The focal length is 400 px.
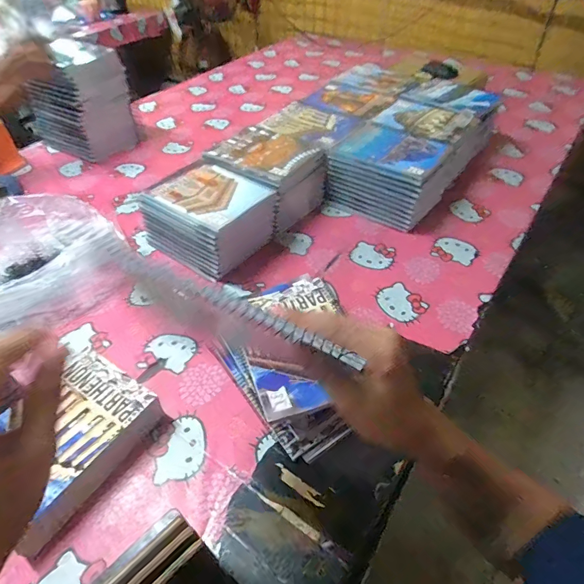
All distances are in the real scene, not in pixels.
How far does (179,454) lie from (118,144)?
0.895 meters

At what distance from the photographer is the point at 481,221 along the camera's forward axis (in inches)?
32.92

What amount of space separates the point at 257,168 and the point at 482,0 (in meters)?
1.240

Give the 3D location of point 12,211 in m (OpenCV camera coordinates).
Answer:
(-0.481, -0.138, 0.688)

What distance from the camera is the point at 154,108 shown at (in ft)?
4.325

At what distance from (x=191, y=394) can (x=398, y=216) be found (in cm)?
51.8

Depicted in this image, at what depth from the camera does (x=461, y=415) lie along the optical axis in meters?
1.556

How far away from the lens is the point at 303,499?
18.26 inches

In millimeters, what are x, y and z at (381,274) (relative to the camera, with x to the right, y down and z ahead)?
(161, -31, 722)

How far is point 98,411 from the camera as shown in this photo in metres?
0.498

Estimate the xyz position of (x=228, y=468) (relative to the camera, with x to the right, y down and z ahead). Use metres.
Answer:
(-0.077, 0.215, 0.488)

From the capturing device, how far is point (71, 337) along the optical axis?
0.640m

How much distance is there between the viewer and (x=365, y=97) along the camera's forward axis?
3.209ft

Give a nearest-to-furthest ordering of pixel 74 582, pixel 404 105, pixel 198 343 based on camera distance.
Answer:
pixel 74 582, pixel 198 343, pixel 404 105

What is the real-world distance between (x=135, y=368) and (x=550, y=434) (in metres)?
1.528

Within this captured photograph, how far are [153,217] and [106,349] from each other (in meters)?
0.255

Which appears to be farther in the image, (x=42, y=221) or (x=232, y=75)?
(x=232, y=75)

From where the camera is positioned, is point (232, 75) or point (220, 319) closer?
point (220, 319)

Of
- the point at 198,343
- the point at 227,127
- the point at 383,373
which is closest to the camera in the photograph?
the point at 383,373

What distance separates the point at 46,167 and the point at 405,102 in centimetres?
92.0

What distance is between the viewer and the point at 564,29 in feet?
4.681

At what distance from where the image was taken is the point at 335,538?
453 mm

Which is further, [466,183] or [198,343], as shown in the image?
[466,183]
